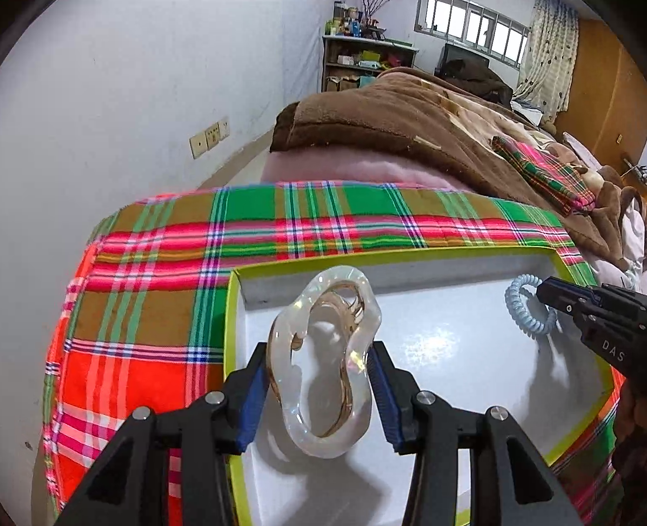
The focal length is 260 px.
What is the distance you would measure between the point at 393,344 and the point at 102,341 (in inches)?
7.85

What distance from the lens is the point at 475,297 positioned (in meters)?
0.168

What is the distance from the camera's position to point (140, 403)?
106mm

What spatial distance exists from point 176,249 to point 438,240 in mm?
218

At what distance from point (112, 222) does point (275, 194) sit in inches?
6.88

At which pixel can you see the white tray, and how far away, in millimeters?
[448, 350], 143 millimeters

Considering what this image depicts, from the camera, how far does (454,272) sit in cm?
16.8

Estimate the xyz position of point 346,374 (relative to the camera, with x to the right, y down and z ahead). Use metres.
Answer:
(0.010, 0.046, 0.098)

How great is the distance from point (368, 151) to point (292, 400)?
30.9cm

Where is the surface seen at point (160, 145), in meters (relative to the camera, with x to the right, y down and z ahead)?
(-0.540, -0.407, 0.672)

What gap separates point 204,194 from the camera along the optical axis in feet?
0.737

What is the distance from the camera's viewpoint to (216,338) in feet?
0.461

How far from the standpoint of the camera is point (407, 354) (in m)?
0.141

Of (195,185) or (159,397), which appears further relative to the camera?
(195,185)

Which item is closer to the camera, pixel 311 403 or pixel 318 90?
pixel 311 403

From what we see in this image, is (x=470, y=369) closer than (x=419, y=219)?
Yes

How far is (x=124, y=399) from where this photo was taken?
10.4 centimetres

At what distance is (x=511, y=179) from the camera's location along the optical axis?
42.3 centimetres
